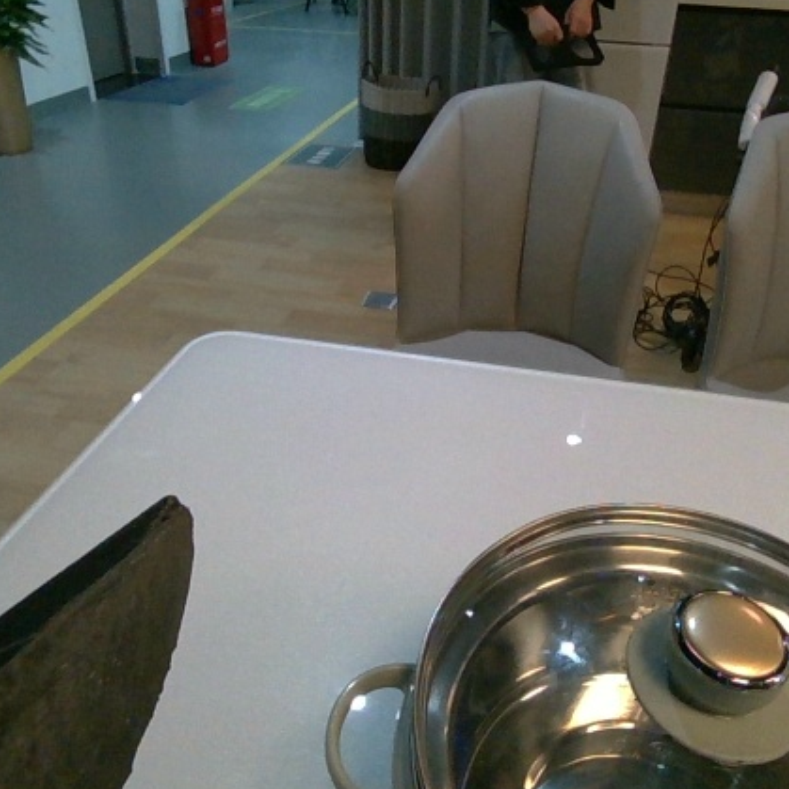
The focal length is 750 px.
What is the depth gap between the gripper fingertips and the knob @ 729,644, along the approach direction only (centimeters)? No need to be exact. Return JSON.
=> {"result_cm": 11}
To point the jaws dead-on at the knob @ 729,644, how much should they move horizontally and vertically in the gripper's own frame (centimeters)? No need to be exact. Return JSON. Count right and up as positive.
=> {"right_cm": 10, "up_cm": -16}
